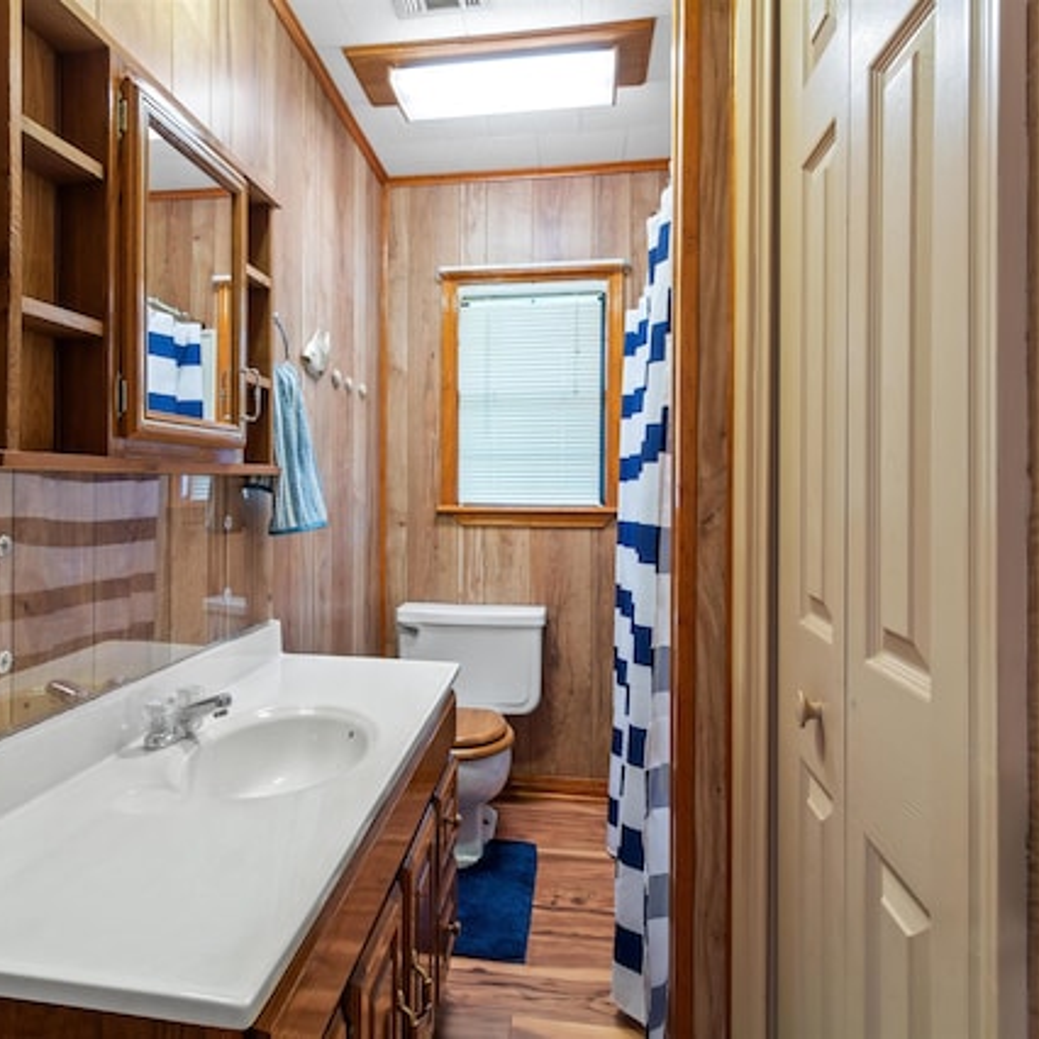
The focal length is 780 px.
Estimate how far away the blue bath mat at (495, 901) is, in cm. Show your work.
Endpoints: (499, 839), (486, 960)
Actual size: about 35.3 cm
Size in pixels = sqrt((499 - 486)^2 + (960 - 839)^2) = 122 px
Distance = focal length * actual size / size in pixels = 780 * 35.3 / 122 = 225.7 cm
